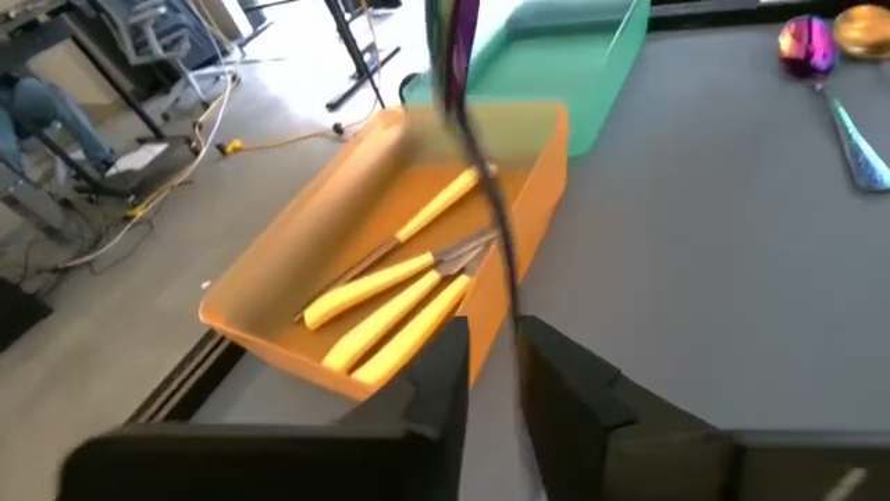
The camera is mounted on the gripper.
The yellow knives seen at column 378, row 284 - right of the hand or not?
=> No.
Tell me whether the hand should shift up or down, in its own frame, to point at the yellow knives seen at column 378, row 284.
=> Down.
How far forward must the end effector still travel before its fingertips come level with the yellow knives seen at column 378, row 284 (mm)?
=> About 220 millimeters.
